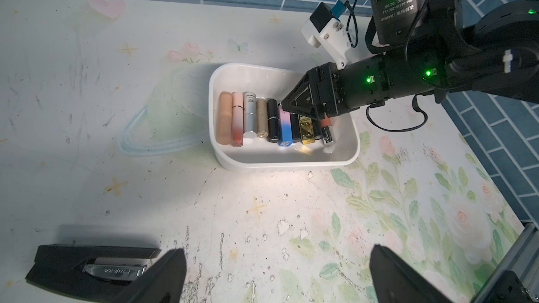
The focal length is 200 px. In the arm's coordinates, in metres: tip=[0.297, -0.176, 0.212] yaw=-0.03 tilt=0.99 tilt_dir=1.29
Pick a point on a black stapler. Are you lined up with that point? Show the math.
Black stapler: at (92, 268)
Where the gripper would land if lowered straight down: (223, 249)
Gap right in the picture ~ -0.131 m
Gap up in the picture ~ -0.015 m
Picture right, in the arm's axes = (cos(yaw), sin(yaw)) = (cos(-0.03), sin(-0.03)) = (1.000, -0.030)
Picture up, in the arm's axes = (-sin(yaw), cos(yaw)) = (0.030, 1.000)
Move = gap right * picture right + gap up * picture up = -0.131 * (1.000, -0.030) + (-0.015) * (0.030, 1.000) = (-0.131, -0.011) m
Target = tip + move = (0.297, -0.176) + (-0.131, -0.011) = (0.166, -0.187) m
Length of the move = sqrt((-0.131)**2 + (-0.011)**2) = 0.131 m
Lined up (within 0.02 m)? 0.131 >= 0.02, so no
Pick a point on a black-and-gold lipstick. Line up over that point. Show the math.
Black-and-gold lipstick: at (306, 132)
Where the gripper would land if lowered straight down: (223, 249)
Gap right in the picture ~ 0.116 m
Gap up in the picture ~ 0.167 m
Picture right, in the arm's axes = (cos(yaw), sin(yaw)) = (cos(-0.03), sin(-0.03)) = (1.000, -0.030)
Picture up, in the arm's axes = (-sin(yaw), cos(yaw)) = (0.030, 1.000)
Move = gap right * picture right + gap up * picture up = 0.116 * (1.000, -0.030) + 0.167 * (0.030, 1.000) = (0.121, 0.164) m
Target = tip + move = (0.297, -0.176) + (0.121, 0.164) = (0.418, -0.012) m
Length of the move = sqrt(0.121**2 + 0.164**2) = 0.204 m
Already lined up (within 0.02 m)? 0.204 >= 0.02, so no
